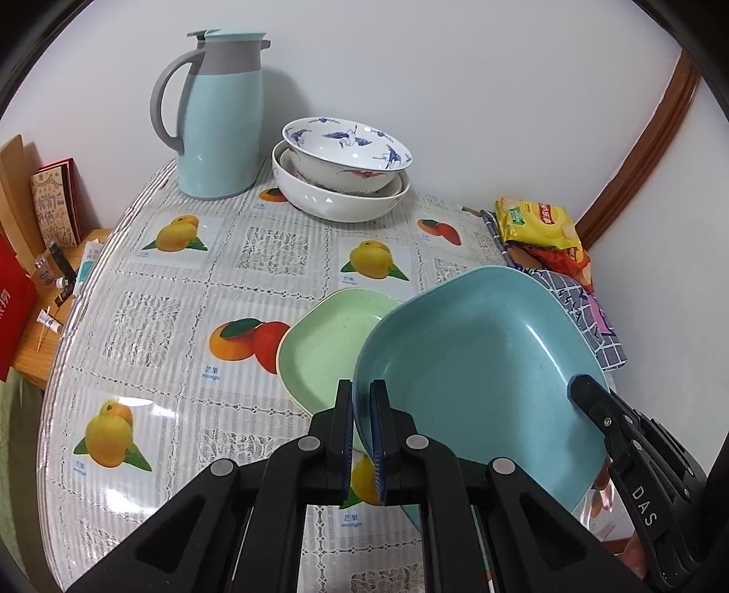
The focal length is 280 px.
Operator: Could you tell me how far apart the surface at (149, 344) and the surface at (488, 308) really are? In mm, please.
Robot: 279
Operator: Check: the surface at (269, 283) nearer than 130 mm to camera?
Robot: no
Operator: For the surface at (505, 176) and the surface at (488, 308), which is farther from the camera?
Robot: surface at (505, 176)
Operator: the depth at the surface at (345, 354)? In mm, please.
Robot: 258
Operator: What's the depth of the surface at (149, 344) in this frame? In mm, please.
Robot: 206
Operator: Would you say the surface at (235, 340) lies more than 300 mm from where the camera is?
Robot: no
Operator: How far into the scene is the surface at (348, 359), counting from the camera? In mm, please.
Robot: 257
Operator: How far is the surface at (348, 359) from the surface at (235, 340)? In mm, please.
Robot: 106
